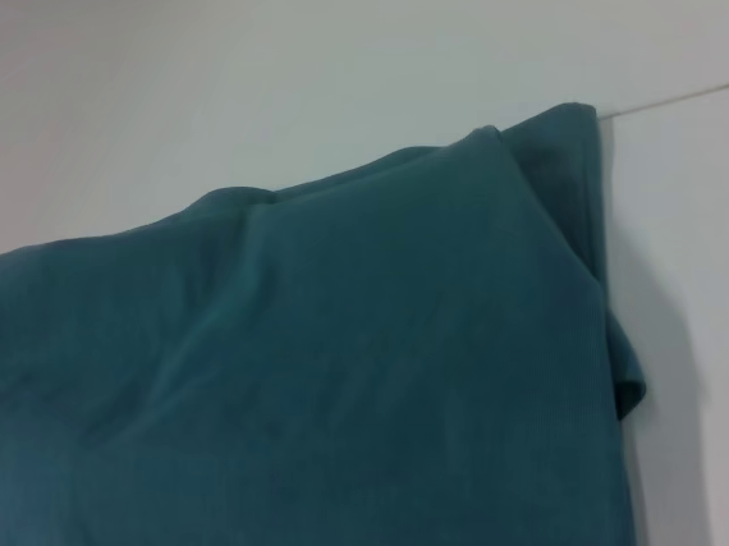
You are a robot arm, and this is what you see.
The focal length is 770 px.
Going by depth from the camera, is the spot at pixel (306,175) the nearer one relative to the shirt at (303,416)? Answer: No
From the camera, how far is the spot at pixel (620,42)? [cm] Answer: I'd say 36.7 cm.
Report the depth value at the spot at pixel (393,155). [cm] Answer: The spot at pixel (393,155) sits about 37.7 cm away.
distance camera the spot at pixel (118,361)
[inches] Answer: It's 13.7 in away.
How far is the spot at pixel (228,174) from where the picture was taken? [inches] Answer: The depth is 16.8 in.
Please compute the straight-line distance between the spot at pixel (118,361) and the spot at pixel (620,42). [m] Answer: Best guess: 0.273 m.
